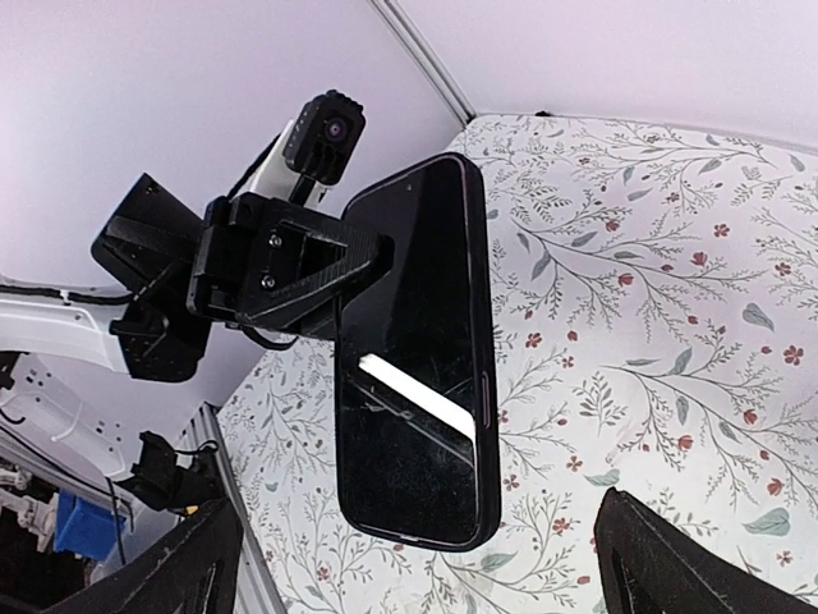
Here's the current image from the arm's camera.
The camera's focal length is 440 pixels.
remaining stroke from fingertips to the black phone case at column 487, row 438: 1.7 inches
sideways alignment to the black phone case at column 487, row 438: 0.9 inches right
